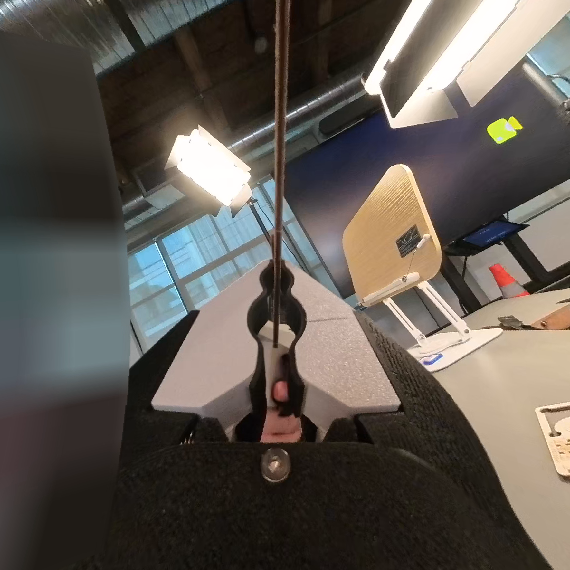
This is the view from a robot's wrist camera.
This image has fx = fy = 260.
What is the distance between the camera and the point at (383, 329), in m?
Answer:
Approximately 2.87 m
How far into the scene is the wooden book stand at (390, 240), counting from the camera, in m?
Answer:
Approximately 0.56 m
Given 0.05 m, is the sheet at (280, 143) nearer the camera than that?
Answer:
No
In this image, which is closer: the point at (224, 109) or the point at (345, 200)?
Answer:
The point at (345, 200)
